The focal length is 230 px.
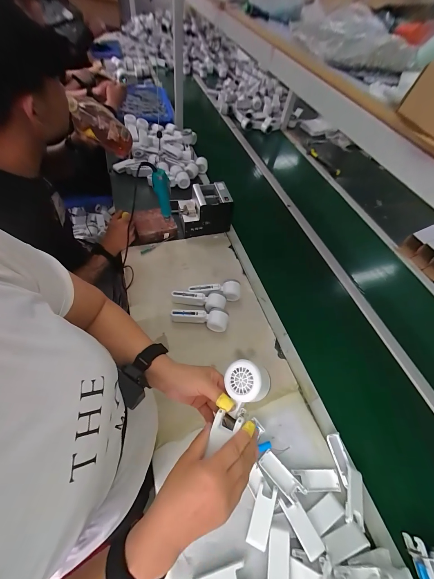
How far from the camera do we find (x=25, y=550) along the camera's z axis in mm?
177

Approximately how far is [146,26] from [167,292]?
1615 mm

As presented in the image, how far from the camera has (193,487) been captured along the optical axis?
10.26 inches

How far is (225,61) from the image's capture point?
4.711 ft

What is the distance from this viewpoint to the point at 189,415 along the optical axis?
0.56 meters

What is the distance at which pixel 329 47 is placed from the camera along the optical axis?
39.9cm

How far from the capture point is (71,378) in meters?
0.23

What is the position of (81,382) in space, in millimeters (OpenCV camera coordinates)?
(-140, 96, 241)

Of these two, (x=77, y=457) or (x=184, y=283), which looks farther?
(x=184, y=283)

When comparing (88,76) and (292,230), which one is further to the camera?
(88,76)

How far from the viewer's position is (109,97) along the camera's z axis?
111.0 centimetres

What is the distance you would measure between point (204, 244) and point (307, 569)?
0.83 metres

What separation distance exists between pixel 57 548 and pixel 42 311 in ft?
0.68

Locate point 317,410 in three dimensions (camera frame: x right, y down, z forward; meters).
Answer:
(0.257, 0.309, 0.597)

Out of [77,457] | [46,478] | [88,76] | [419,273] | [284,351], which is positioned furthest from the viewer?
[88,76]

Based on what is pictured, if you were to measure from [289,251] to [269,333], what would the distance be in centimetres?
52.8

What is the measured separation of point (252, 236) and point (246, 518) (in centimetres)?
98.5

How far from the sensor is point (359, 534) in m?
0.46

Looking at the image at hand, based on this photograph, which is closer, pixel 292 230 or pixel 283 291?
pixel 292 230

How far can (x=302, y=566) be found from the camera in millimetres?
428

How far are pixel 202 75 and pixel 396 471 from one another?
6.715 ft

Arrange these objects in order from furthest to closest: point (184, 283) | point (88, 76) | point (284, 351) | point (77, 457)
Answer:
point (88, 76) → point (184, 283) → point (284, 351) → point (77, 457)

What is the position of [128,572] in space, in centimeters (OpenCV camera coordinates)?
(-8.8, 28.0, 23.2)
